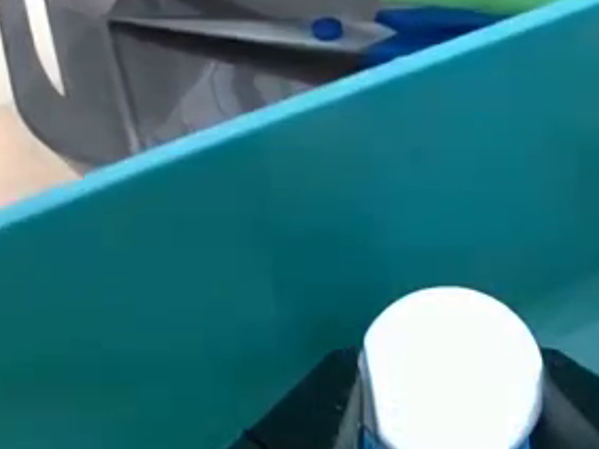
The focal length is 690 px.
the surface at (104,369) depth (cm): 11
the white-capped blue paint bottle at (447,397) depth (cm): 8
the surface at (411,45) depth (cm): 22
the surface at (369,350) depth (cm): 9
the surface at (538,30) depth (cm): 9
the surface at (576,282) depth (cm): 18
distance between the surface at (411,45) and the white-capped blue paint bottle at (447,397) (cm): 16
